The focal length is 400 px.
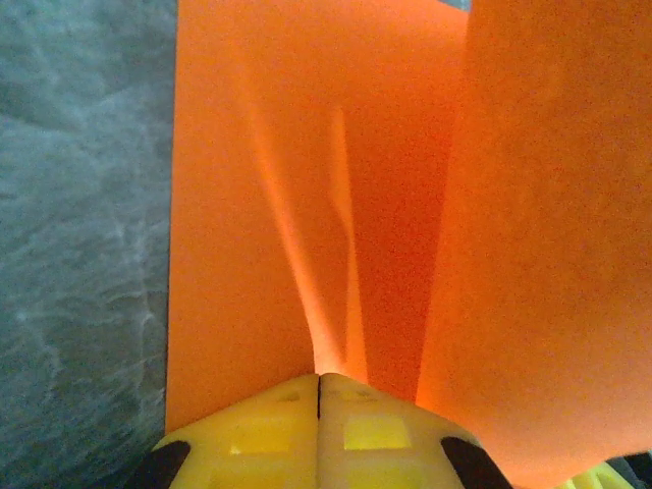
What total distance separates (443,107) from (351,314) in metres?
0.055

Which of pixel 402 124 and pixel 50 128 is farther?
pixel 402 124

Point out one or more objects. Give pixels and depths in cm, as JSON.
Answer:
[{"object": "paper", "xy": [306, 204], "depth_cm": 7.6}]

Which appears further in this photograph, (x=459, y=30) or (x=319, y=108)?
(x=459, y=30)

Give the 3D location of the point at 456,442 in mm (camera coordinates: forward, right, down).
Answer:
(61, 21, 30)

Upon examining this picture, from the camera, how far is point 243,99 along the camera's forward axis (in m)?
0.061

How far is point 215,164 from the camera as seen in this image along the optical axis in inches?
2.37

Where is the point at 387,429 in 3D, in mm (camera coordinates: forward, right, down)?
(68, 11, 31)

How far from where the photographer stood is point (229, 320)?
7.0 centimetres

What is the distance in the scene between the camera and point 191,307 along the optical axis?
0.206ft

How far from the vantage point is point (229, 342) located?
71mm

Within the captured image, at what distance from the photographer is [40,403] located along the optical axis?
5.0 cm

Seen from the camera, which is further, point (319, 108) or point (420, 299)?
point (420, 299)

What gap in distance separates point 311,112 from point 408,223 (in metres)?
0.042

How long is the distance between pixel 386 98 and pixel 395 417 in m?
0.062

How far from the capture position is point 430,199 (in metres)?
0.104

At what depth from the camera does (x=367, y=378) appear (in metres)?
0.102
